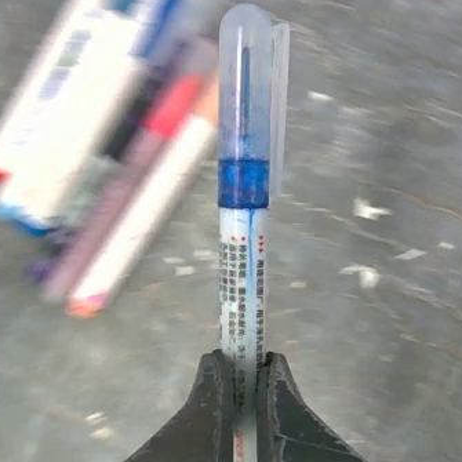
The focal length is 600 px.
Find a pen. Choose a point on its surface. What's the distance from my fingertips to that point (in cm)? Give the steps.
Where the fingertips would meet: pixel (249, 365), depth ~ 15.0 cm
Pen: pixel (167, 113), depth ~ 22.3 cm
Ahead = object depth - fingertip depth = 22.3 - 15.0 = 7.3 cm
Right of the fingertips ~ -3.2 cm
Down from the fingertips ~ -8.6 cm
Straight-line distance = sqrt(ahead**2 + right**2 + down**2) = sqrt(7.3**2 + (-3.2)**2 + (-8.6)**2) = 11.7 cm
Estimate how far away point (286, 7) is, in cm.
22.1
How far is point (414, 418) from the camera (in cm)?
22.7
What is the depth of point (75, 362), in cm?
25.2
